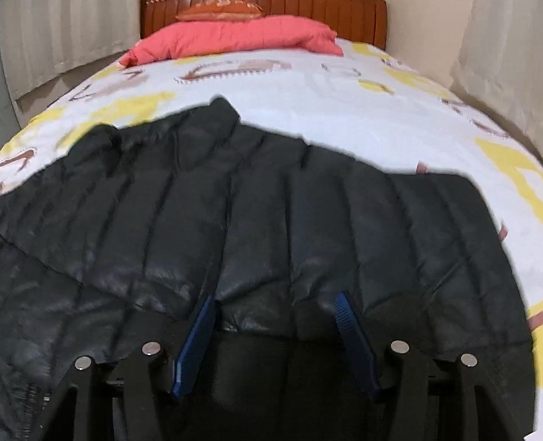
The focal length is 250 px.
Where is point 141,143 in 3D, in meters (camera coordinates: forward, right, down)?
(0.233, -0.138, -0.084)

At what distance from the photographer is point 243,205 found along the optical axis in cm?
17.4

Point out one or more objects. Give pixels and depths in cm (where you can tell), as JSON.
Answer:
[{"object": "headboard", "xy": [313, 1]}, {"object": "red pillow", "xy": [231, 37], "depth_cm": 78.4}]

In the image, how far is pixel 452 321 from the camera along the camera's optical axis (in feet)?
0.337

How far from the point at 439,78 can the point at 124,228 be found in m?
1.152

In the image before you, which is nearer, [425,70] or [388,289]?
[388,289]

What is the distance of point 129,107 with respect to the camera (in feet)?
1.278

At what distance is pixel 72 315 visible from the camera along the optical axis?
0.354 feet

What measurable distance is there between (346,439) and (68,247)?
0.212 meters

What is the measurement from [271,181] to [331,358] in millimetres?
132

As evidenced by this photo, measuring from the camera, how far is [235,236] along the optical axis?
155 mm

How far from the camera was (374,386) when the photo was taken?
5.7 cm

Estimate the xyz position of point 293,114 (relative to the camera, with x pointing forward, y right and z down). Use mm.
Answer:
(320, 30, -145)

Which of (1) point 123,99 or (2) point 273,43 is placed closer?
(1) point 123,99

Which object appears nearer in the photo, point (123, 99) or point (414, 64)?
point (123, 99)

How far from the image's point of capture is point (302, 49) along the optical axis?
0.805 m

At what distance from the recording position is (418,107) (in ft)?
1.399

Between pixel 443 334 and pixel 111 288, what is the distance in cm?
19.1
